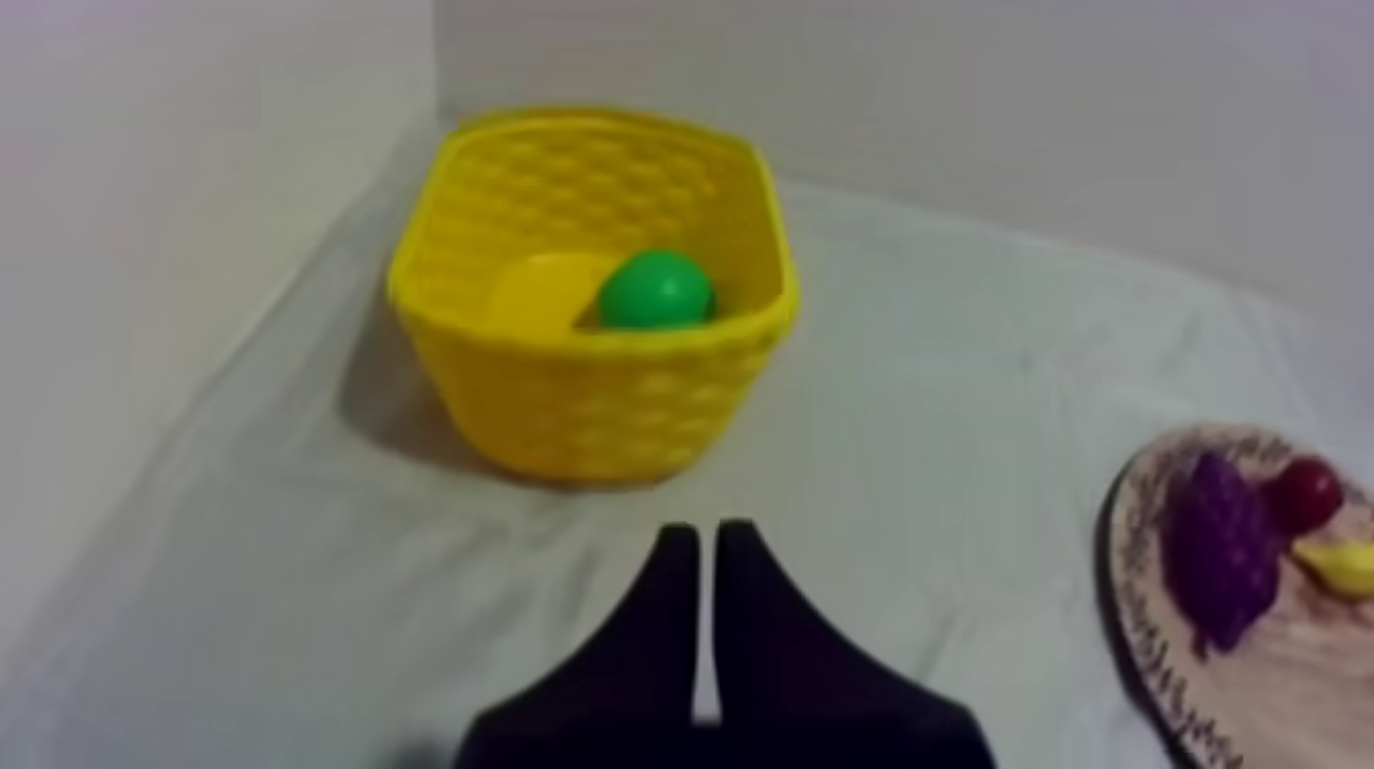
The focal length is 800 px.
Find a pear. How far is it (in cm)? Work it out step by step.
Position in the image: (655, 289)
Endpoints: (602, 289), (712, 289)
Span in pixels = 712 - 602 = 110 px
Physical span ≈ 6.3 cm
Depth = focal length * physical span / span in pixels = 800 * 6.3 / 110 = 45.8 cm
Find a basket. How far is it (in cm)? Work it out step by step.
Position in the image: (593, 399)
Endpoints: (389, 295), (798, 295)
Span in pixels = 798 - 389 = 409 px
Physical span ≈ 18.1 cm
Depth = focal length * physical span / span in pixels = 800 * 18.1 / 409 = 35.4 cm
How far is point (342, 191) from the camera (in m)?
0.553
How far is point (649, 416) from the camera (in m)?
0.357
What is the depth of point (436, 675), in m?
0.319
